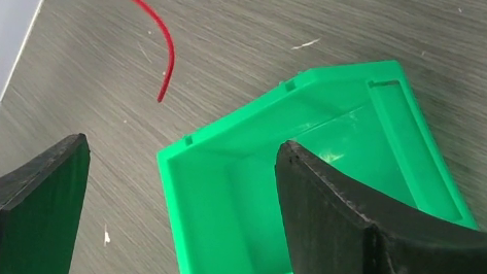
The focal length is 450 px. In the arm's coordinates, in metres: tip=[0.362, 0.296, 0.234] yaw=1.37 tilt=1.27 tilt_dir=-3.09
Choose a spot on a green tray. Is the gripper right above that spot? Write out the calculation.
Green tray: at (344, 108)
Spot straight below the gripper: (380, 193)
Gap right in the image ≈ -0.011 m
Gap up in the image ≈ 0.060 m
Image right, in the arm's axes = (cos(yaw), sin(yaw)) = (cos(1.37), sin(1.37)) = (0.199, 0.980)
Image up, in the arm's axes = (-sin(yaw), cos(yaw)) = (-0.980, 0.199)
Move = gap right * image right + gap up * image up = -0.011 * (0.199, 0.980) + 0.060 * (-0.980, 0.199) = (-0.061, 0.001) m
Goal = tip + move = (0.362, 0.296) + (-0.061, 0.001) = (0.301, 0.297) m
Distance to move = sqrt((-0.061)^2 + 0.001^2) = 0.061 m
Lined up (within 0.02 m)? 0.061 >= 0.02, so no
